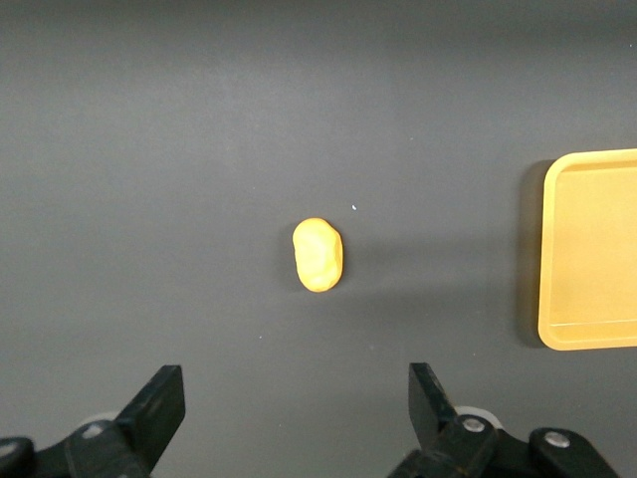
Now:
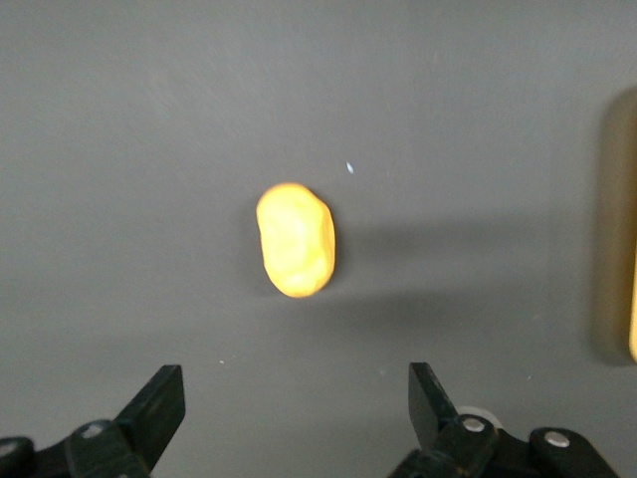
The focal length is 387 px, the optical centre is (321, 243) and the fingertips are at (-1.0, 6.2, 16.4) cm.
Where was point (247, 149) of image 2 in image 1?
[286, 193]
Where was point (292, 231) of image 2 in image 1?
[316, 249]
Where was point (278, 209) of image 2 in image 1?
[306, 234]
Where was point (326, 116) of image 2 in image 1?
[340, 173]
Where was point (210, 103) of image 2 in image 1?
[263, 162]
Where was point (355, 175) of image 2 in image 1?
[358, 212]
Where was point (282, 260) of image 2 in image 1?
[309, 267]
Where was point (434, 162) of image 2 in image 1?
[410, 205]
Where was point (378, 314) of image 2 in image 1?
[371, 306]
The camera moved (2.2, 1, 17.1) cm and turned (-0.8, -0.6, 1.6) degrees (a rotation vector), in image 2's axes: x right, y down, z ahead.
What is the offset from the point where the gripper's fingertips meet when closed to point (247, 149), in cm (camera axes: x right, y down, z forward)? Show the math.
Match in image 1: (286, 193)
Lens distortion: small
Without the rotation = (286, 193) rotated by (0.8, 0.6, -1.6) degrees = (289, 188)
Shift in x = 289 - 247 = 42 px
Pixels from centre = 289 - 321 = -32 px
Depth = (focal length · move right - pixels from centre · move ahead) / shift = (387 · 2.2 - (-32) · 17.1) / 42 = (851.4 - (-547.2)) / 42 = 1398.6 / 42 = 33.3 cm
Right of the camera = (x - centre x) · depth / focal length = (247 - 321) · 33.3 / 387 = -6.4 cm
Down from the camera = (y - centre y) · depth / focal length = (149 - 243) · 33.3 / 387 = -8.1 cm
From the fingertips = (right, down, depth) - fingertips = (-6.4, -8.1, 33.3) - (-1.0, 6.2, 16.4) = (-5.4, -14.3, 16.9) cm
Would the fingertips close on that exact spot? no
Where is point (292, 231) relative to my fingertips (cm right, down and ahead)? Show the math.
Match in image 1: (316, 249)
Lens distortion: small
Without the rotation = (316, 249) rotated by (0.8, 0.6, -1.6) degrees = (320, 244)
Shift in x = 320 - 292 = 28 px
Pixels from centre = 320 - 321 = -1 px
Depth = (focal length · move right - pixels from centre · move ahead) / shift = (387 · 2.2 - (-1) · 17.1) / 28 = (851.4 - (-17.1)) / 28 = 868.5 / 28 = 31.0 cm
Right of the camera = (x - centre x) · depth / focal length = (292 - 321) · 31.0 / 387 = -2.3 cm
Down from the camera = (y - centre y) · depth / focal length = (231 - 243) · 31.0 / 387 = -1.0 cm
From the fingertips = (right, down, depth) - fingertips = (-2.3, -1.0, 31.0) - (-1.0, 6.2, 16.4) = (-1.3, -7.2, 14.6) cm
Would the fingertips close on that exact spot? no
